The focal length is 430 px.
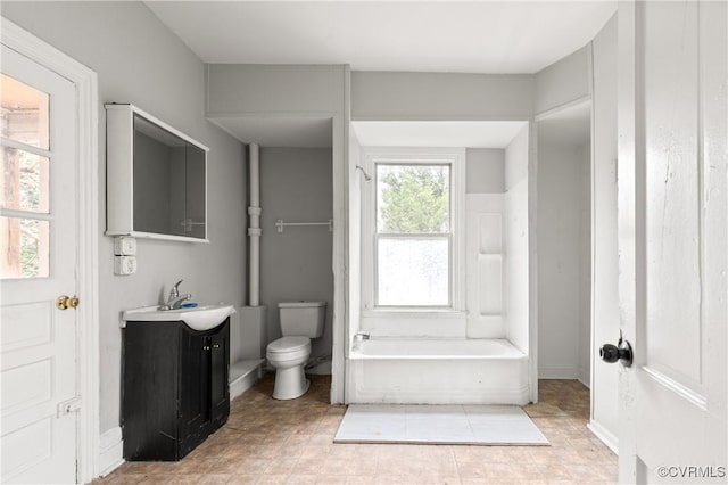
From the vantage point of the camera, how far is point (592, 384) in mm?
2881

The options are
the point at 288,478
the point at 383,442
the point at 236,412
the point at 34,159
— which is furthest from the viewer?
the point at 236,412

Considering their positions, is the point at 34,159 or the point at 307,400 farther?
the point at 307,400

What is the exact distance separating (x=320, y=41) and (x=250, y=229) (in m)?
1.83

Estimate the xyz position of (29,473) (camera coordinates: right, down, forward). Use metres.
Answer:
(-1.38, 0.95, 1.78)

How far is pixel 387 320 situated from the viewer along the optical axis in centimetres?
407

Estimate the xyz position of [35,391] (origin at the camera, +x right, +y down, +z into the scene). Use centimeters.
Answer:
(-137, 62, 181)

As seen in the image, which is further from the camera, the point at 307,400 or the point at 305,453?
the point at 307,400

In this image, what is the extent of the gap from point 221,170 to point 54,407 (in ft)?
6.97

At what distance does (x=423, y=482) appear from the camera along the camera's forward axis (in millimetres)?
2143

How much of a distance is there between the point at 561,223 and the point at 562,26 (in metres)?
1.81

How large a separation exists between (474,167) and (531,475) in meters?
2.70

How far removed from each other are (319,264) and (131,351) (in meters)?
2.06

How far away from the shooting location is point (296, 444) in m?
2.59

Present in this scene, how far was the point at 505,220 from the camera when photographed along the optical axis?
403cm

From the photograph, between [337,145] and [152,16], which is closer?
[152,16]

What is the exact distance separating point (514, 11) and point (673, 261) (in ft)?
7.51

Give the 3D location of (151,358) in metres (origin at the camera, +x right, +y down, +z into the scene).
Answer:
(-1.15, 0.63, 2.36)

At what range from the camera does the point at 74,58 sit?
6.57 ft

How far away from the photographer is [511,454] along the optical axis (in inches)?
96.0

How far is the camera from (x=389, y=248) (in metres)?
4.19

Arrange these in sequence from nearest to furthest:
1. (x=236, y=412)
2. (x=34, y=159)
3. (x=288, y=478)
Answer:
(x=34, y=159)
(x=288, y=478)
(x=236, y=412)

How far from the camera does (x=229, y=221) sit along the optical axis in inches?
147
